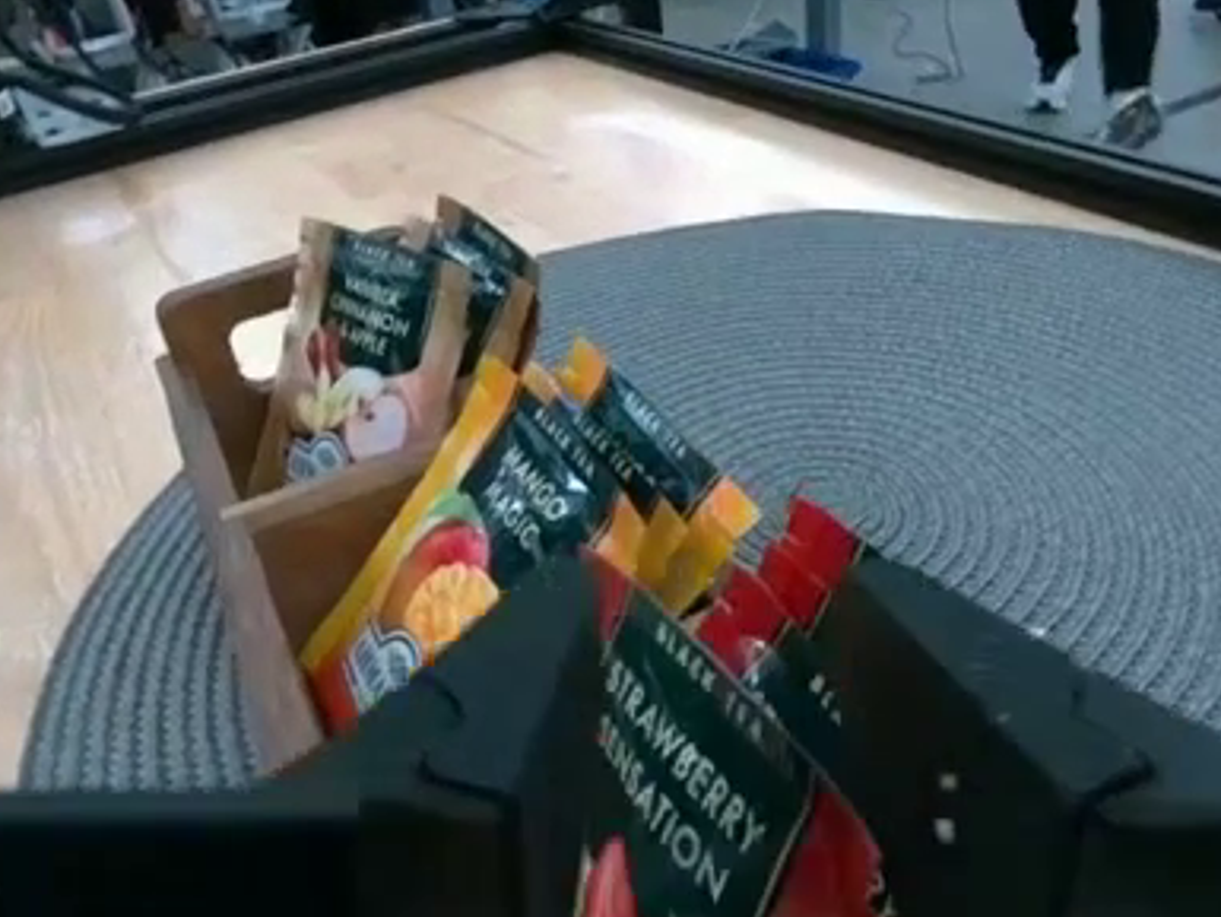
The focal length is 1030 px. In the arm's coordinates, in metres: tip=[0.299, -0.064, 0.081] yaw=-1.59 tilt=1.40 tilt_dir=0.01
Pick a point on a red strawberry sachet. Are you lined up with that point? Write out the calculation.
Red strawberry sachet: pixel (677, 785)
Spot straight below the gripper: (732, 708)
Error right in the image ≈ -0.007 m
Error up in the image ≈ -0.005 m
Image right, in the arm's axes = (cos(yaw), sin(yaw)) = (cos(-1.59), sin(-1.59)) = (-0.019, -1.000)
Image up, in the arm's axes = (-sin(yaw), cos(yaw)) = (1.000, -0.019)
Move = error right × image right + error up × image up = -0.007 × (-0.019, -1.000) + (-0.005) × (1.000, -0.019) = (-0.005, 0.007) m
New position = tip + move = (0.299, -0.064) + (-0.005, 0.007) = (0.294, -0.057) m
Distance to move = √((-0.005)² + 0.007²) = 0.009 m
Lined up (within 0.02 m)? 0.009 < 0.02, so yes
